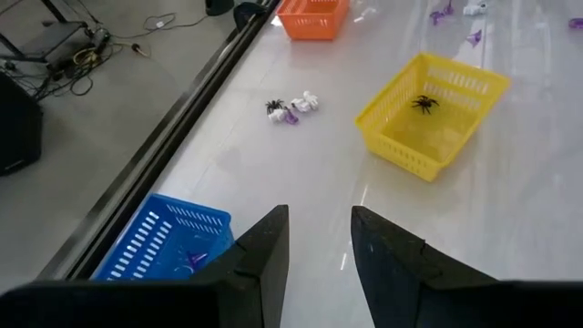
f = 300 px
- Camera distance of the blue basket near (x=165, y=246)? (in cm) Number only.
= 35.7
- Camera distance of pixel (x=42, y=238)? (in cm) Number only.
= 158.0
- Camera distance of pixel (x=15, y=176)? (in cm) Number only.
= 193.0
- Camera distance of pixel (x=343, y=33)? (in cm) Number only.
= 54.1
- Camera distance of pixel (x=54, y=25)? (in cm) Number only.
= 297.7
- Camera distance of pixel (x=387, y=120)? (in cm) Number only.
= 39.2
